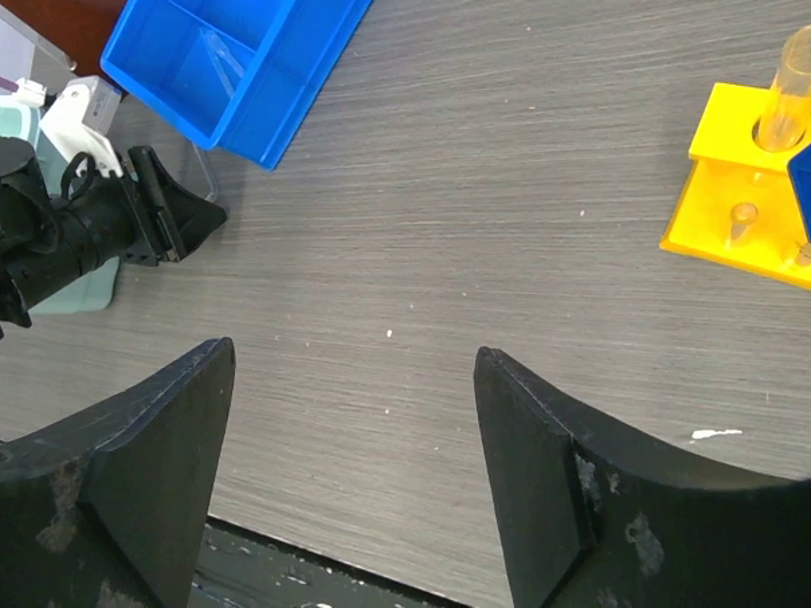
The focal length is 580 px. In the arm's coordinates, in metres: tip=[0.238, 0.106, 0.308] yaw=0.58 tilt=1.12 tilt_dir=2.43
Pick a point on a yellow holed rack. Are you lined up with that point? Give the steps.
Yellow holed rack: pixel (736, 226)
Where the gripper would land, going straight down: (571, 373)
Error right in the image: about 0.102 m
Error up in the image: about 0.073 m
Image right, in the arm's axes = (cos(yaw), sin(yaw)) = (cos(0.58), sin(0.58)) = (0.836, 0.548)
Image up, in the arm's axes = (-sin(yaw), cos(yaw)) = (-0.548, 0.836)
Move = error right * image right + error up * image up = 0.102 * (0.836, 0.548) + 0.073 * (-0.548, 0.836) = (0.045, 0.117) m
New position = tip + move = (0.238, 0.106) + (0.045, 0.117) = (0.283, 0.223) m
Distance to move = sqrt(0.045^2 + 0.117^2) = 0.125 m
Lined up (within 0.02 m)? 0.125 >= 0.02, so no
